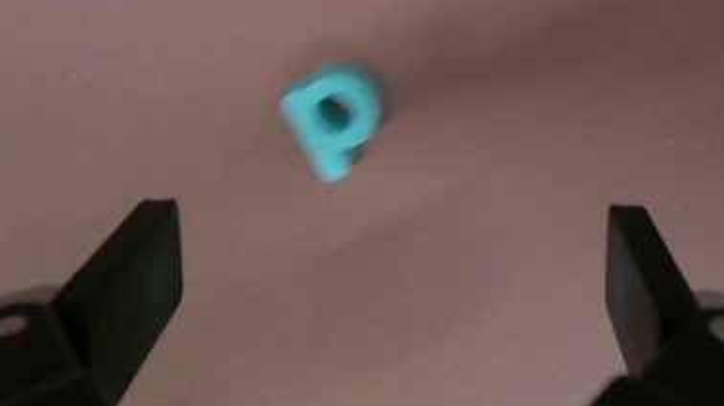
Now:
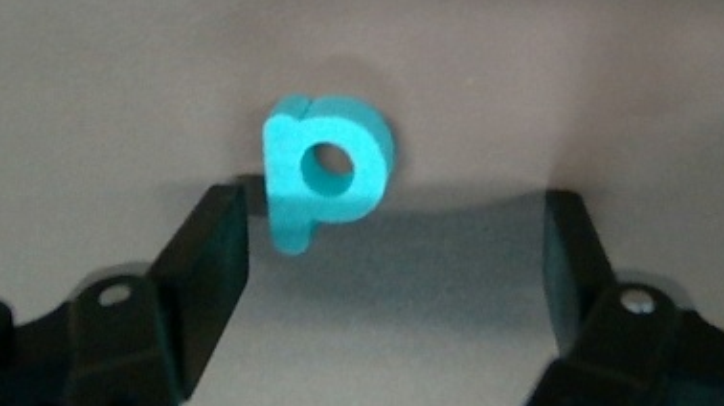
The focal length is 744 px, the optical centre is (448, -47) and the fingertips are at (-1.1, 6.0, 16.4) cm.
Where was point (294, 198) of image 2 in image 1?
[322, 139]
